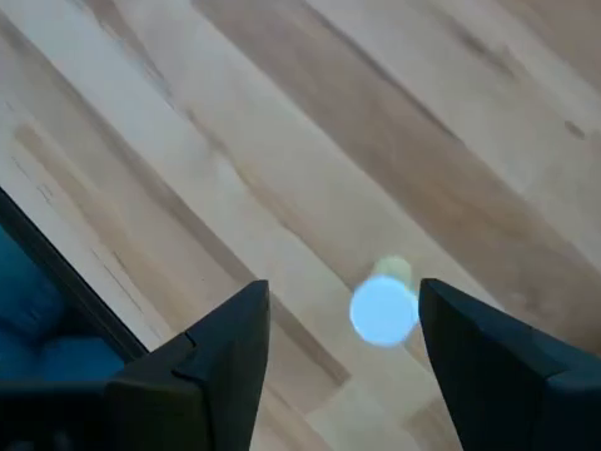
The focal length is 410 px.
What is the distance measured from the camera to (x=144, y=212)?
25.8 cm

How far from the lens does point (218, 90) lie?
0.759 feet

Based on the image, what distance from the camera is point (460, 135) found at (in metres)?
0.20

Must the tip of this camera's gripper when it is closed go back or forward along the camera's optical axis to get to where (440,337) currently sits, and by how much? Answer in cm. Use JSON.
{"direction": "back", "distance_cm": 1.8}

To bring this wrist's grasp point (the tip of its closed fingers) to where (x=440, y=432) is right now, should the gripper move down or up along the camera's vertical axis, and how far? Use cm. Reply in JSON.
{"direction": "down", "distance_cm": 9.7}

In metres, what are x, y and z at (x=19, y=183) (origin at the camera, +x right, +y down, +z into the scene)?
(-0.194, -0.029, 0.284)

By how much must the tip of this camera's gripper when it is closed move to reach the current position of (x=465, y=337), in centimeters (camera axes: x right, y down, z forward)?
(1.9, 0.4, -2.9)

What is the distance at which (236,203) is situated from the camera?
0.24 meters

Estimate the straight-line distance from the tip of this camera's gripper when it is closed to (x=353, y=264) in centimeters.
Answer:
11.5

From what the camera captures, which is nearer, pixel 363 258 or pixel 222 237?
pixel 363 258

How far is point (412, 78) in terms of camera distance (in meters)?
0.20

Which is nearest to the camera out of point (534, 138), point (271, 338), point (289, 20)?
point (534, 138)

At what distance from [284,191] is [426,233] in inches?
3.15

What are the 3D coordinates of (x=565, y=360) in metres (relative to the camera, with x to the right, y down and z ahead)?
(0.042, 0.021, 0.062)

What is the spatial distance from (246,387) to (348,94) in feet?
0.55

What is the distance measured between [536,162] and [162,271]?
0.22m

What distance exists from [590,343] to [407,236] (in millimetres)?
103

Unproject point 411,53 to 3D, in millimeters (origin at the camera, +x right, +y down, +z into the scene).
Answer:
(55, -85, 198)

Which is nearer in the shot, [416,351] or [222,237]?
[416,351]

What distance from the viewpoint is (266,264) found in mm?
238

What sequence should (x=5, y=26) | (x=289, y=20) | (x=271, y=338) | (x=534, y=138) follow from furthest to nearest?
(x=5, y=26), (x=271, y=338), (x=289, y=20), (x=534, y=138)

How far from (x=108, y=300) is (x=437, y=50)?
25.2 centimetres

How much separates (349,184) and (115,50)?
16.4 centimetres

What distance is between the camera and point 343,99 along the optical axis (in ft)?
0.69

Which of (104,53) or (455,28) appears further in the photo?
(104,53)

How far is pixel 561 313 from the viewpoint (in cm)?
19.5

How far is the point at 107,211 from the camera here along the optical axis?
266mm
